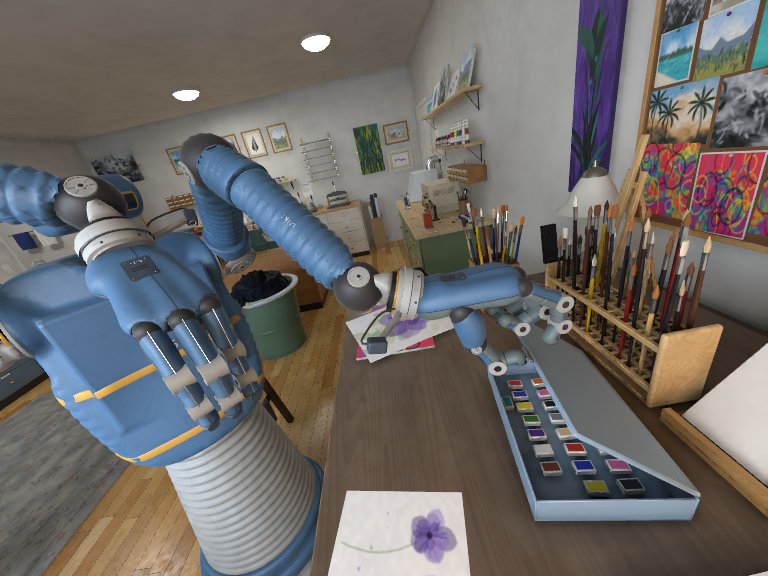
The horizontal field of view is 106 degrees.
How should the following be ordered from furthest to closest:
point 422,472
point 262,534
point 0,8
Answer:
point 0,8, point 262,534, point 422,472

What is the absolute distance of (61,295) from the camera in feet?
2.270

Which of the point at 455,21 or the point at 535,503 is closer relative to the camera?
the point at 535,503

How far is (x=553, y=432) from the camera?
54.0 centimetres

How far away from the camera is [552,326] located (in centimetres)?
45.7

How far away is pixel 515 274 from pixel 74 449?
128.22 inches

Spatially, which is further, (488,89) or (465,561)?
(488,89)

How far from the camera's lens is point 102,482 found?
72.42 inches

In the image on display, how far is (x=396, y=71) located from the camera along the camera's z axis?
4.444 meters

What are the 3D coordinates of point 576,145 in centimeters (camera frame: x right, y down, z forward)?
(78.0, -57.8, 118.3)

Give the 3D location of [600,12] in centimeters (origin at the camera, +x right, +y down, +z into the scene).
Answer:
(70.7, -89.9, 95.2)

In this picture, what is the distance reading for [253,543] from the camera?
102.5cm

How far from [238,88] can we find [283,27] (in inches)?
68.58

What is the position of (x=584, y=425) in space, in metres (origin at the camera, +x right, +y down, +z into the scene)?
(0.255, 0.175, 0.372)

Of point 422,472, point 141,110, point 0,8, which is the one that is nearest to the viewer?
point 422,472

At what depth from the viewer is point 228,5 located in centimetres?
206.5

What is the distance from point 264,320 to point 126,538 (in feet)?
4.777

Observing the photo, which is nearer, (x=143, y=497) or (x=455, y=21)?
(x=143, y=497)

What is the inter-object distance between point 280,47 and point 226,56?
529 millimetres

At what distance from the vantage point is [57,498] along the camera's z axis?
1.798m

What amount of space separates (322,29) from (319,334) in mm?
2902

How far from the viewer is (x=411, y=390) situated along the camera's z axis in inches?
27.81

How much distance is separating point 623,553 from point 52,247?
8.071 metres
